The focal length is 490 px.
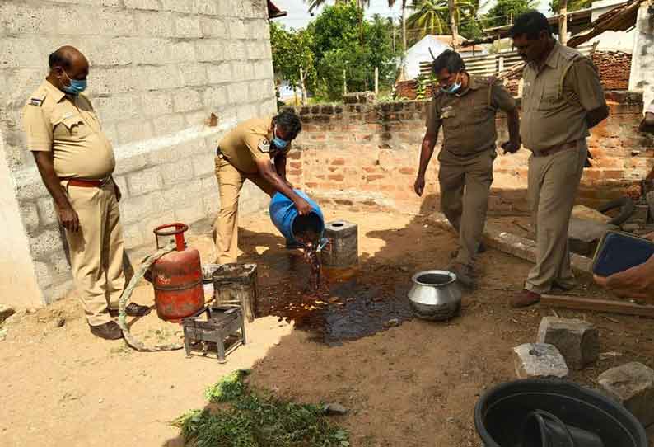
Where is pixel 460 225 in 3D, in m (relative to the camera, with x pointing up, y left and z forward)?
(-0.02, -1.24, 4.51)

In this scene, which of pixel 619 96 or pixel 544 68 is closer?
pixel 544 68

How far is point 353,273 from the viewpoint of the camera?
4969mm

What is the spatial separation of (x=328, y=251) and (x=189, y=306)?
1.61m

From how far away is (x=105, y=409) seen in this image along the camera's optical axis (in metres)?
2.92

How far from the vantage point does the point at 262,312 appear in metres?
4.15

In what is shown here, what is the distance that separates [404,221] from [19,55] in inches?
182

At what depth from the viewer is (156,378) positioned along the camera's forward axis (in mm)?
3209

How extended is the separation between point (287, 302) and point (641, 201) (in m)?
3.95

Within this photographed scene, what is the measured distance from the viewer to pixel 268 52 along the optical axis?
706 centimetres

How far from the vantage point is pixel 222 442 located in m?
2.41

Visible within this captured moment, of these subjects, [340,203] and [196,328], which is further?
[340,203]

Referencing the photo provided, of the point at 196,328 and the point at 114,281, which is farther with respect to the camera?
the point at 114,281

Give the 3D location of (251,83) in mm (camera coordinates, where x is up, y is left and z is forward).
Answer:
(1937, 1046, 6754)

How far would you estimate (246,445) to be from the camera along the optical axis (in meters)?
2.32

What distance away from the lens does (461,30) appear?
34156 millimetres

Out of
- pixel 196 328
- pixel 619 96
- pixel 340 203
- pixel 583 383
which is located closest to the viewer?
pixel 583 383

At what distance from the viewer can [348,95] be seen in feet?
23.9

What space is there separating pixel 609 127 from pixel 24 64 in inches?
235

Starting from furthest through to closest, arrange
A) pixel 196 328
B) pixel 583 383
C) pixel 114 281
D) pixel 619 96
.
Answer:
pixel 619 96 → pixel 114 281 → pixel 196 328 → pixel 583 383

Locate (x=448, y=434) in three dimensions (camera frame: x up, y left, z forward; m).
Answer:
(-1.08, -0.63, 2.51)

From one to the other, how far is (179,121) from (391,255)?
2866 millimetres

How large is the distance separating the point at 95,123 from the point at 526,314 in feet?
11.8
